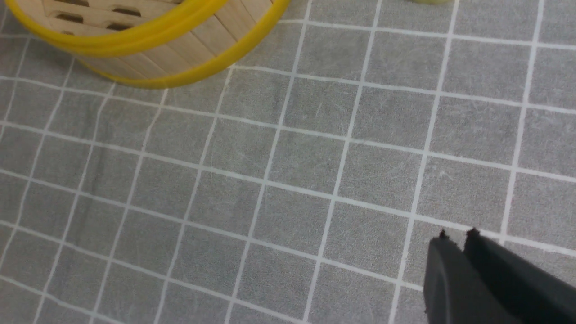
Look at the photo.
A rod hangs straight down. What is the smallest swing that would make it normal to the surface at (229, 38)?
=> about 88 degrees
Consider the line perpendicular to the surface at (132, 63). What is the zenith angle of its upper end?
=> about 89 degrees
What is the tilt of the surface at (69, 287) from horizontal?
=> about 0 degrees
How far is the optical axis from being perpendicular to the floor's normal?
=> about 68 degrees
